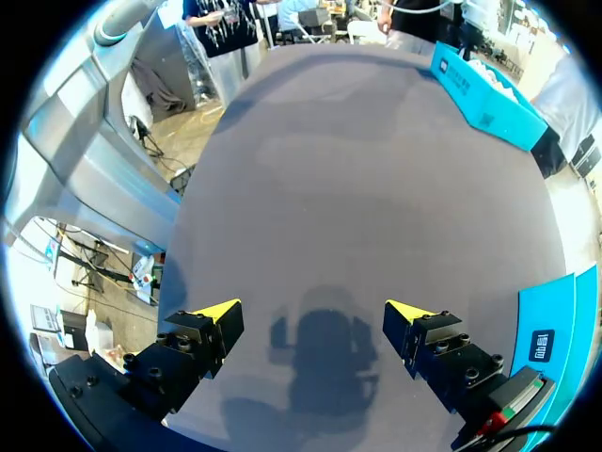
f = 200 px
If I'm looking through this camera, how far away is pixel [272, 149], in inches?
13.3

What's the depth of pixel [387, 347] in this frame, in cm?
21.1

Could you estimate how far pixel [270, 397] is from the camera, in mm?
195

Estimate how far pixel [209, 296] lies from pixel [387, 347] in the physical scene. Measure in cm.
25.8

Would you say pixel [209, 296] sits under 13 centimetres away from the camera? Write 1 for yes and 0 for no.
0

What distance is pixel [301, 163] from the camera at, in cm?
31.9

